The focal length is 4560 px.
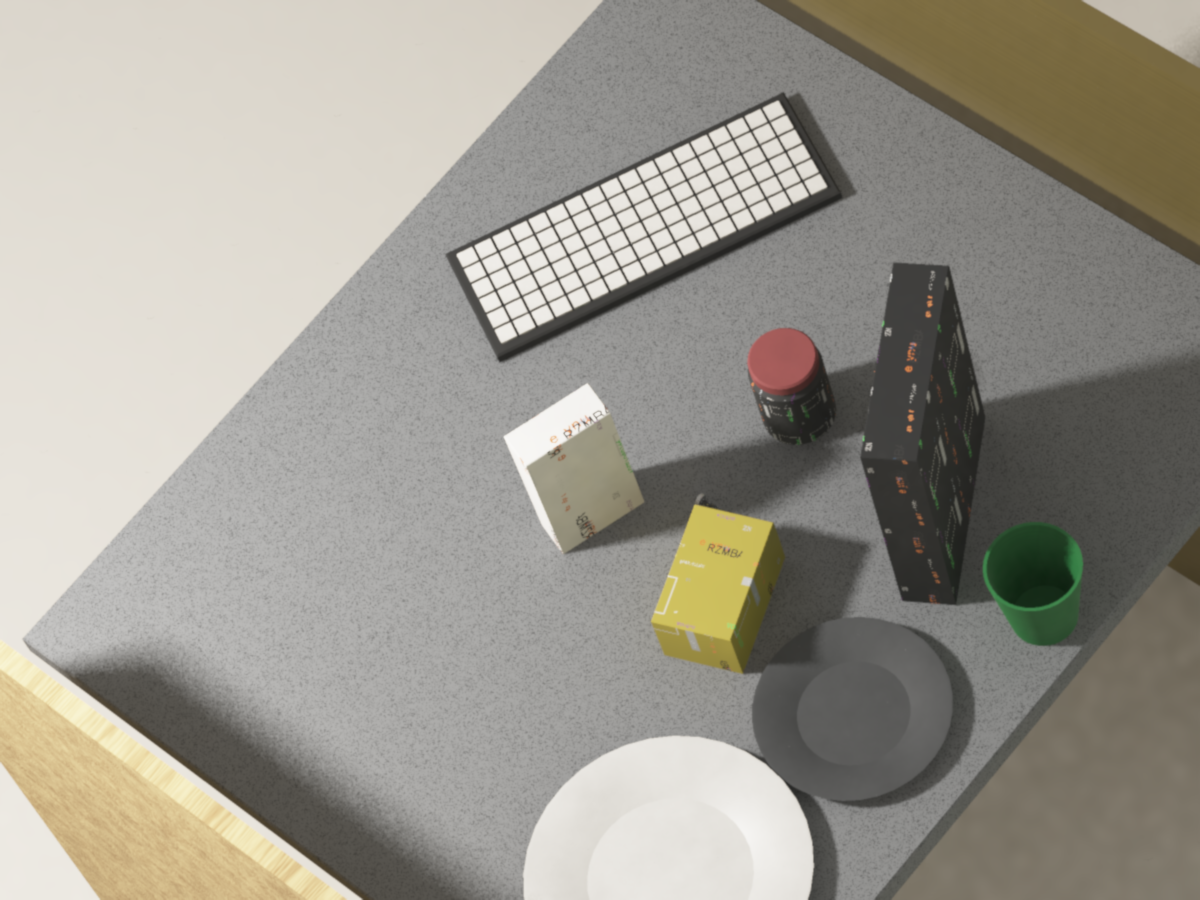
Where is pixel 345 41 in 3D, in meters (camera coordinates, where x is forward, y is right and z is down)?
(5.487, -0.307, -0.492)

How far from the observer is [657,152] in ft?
14.223

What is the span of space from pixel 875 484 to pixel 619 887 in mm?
429

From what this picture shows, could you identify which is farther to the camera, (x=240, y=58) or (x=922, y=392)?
(x=240, y=58)

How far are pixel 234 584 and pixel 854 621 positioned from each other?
58.6cm

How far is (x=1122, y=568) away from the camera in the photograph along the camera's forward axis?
4.047 meters

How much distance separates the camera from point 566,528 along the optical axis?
4129 millimetres

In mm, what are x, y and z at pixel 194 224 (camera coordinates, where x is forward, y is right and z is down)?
(5401, -481, -267)

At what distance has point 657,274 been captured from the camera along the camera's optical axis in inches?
168.04

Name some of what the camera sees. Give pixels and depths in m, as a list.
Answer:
- keyboard (642, 226): 4.297 m

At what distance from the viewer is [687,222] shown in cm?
428.9

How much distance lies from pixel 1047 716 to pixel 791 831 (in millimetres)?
971

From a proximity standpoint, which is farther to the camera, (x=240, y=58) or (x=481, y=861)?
(x=240, y=58)

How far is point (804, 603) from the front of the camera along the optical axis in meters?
4.090

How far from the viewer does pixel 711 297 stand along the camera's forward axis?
4.261m

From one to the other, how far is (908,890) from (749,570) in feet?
2.901

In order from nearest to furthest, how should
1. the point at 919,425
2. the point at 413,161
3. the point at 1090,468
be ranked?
the point at 919,425, the point at 1090,468, the point at 413,161

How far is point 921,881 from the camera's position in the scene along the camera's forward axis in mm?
4824
